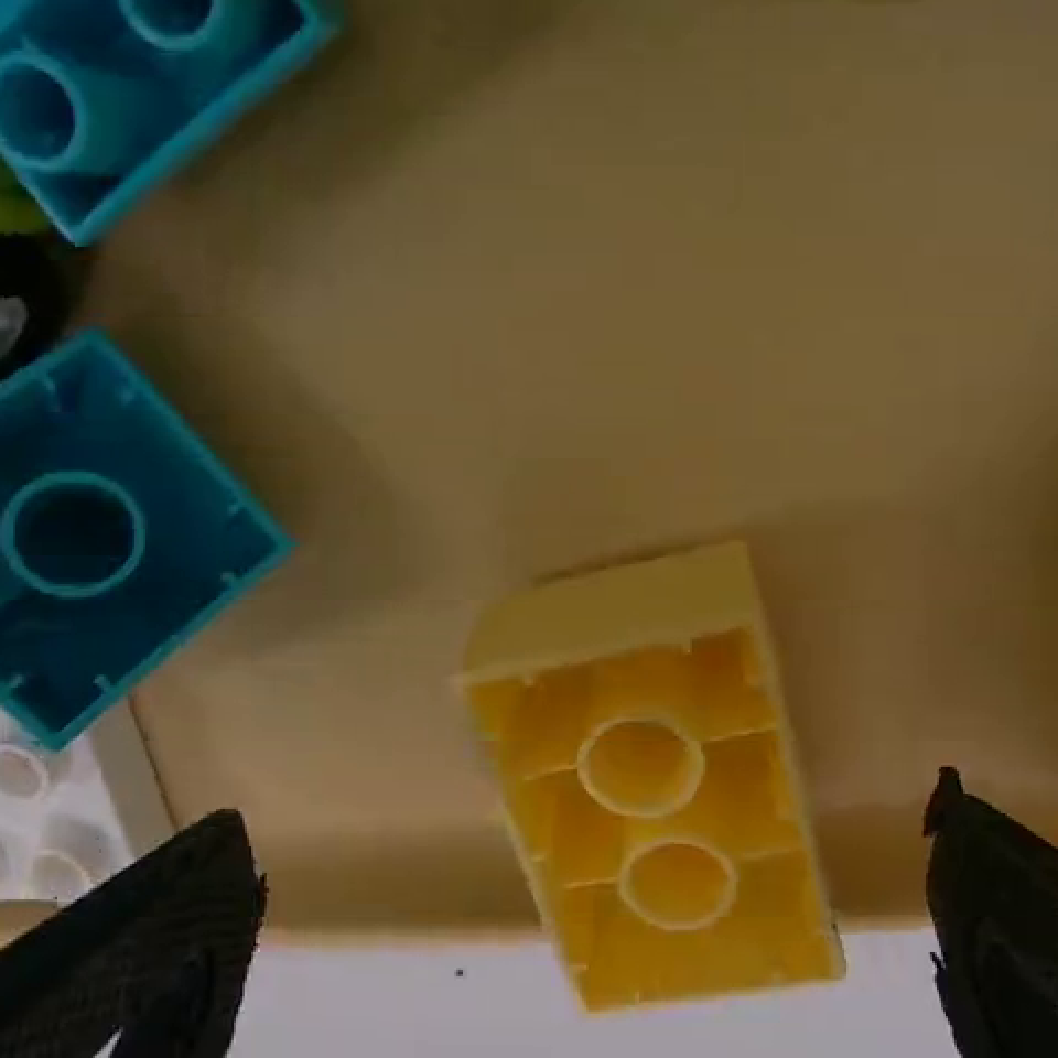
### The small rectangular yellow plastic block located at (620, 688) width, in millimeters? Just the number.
31

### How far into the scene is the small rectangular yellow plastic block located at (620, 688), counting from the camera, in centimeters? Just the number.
9.0

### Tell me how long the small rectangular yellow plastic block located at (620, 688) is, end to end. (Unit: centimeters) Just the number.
5.0

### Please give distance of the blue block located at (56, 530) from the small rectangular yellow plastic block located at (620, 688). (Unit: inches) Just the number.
2.4

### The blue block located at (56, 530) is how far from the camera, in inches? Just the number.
3.6

